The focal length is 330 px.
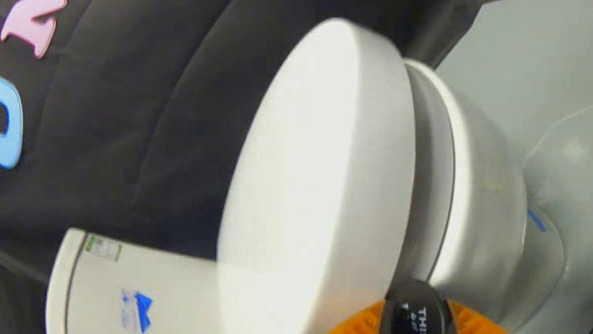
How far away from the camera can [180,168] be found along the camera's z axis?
0.780m

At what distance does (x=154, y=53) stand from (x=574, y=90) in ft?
2.561

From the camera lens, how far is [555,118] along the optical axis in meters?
0.324

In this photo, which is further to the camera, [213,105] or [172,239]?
[172,239]

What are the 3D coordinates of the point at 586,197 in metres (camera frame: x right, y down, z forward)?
(0.312, 0.040, 0.253)

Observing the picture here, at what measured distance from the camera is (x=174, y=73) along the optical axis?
0.668 meters

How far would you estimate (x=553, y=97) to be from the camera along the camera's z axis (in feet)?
1.097

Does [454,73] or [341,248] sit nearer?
[341,248]

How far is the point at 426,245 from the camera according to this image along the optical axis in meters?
0.132

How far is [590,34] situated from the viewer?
29.2 centimetres

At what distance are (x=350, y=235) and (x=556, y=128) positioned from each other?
0.375 meters

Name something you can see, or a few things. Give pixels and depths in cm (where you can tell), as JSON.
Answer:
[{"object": "white toilet lid", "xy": [315, 190]}, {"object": "tank", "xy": [132, 320]}, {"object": "black cloth wall", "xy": [191, 32], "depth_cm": 63.1}]

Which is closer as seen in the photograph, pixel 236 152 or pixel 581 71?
pixel 581 71

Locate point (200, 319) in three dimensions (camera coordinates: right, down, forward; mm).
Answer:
(-142, 213, 368)

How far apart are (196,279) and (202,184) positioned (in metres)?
0.414

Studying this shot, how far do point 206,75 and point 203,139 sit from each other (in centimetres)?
16.6

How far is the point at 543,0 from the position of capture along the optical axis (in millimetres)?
389

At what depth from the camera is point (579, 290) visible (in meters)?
0.223
